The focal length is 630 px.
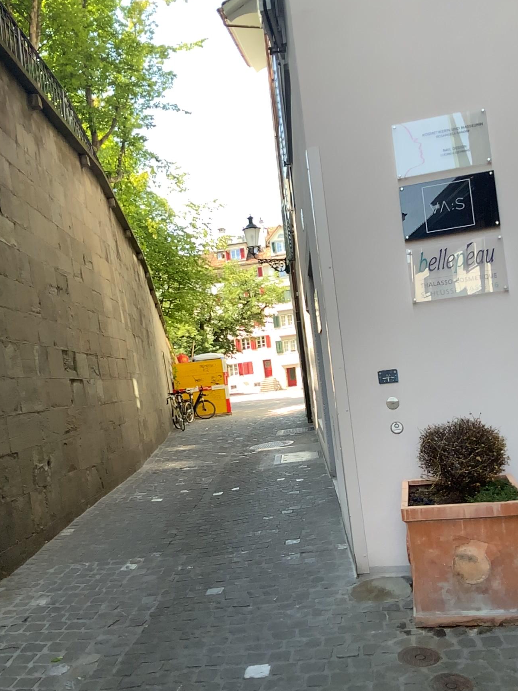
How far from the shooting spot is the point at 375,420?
359cm

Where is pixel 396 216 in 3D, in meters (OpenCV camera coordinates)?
(0.78, -0.72, 3.58)

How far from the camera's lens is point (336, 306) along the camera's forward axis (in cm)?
365

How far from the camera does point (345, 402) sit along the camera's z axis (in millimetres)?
3669

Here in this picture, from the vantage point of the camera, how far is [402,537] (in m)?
3.47

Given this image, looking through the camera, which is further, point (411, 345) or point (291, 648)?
point (411, 345)

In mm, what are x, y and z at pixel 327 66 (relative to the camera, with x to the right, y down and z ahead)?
(399, -1611, 3704)

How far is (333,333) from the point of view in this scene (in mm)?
3715

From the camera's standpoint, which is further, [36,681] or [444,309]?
[444,309]

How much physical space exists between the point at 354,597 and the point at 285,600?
0.37 metres

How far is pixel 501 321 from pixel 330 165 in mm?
1306

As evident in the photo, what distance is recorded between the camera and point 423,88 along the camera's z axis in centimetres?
358

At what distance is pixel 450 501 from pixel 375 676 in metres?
0.89

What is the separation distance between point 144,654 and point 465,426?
6.13 ft

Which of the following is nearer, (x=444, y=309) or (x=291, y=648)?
(x=291, y=648)

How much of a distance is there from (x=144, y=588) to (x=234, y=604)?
2.39ft

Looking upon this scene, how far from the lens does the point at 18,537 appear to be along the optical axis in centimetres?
476

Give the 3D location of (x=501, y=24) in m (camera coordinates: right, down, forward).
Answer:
(1.32, -1.75, 3.48)

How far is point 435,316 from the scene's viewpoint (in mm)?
3528

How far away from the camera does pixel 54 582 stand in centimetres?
423

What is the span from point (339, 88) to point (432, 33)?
0.58 metres
